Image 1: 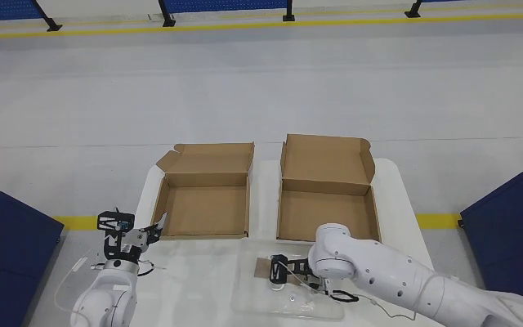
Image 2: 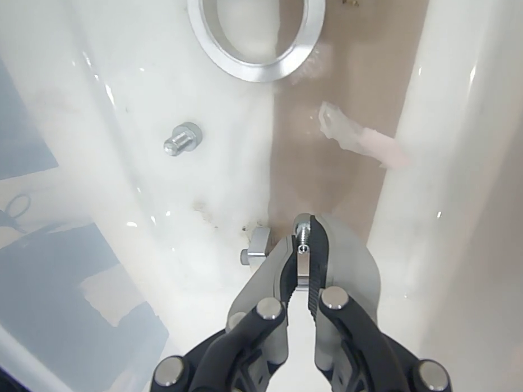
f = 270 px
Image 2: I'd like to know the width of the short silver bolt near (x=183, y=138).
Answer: 1.3 cm.
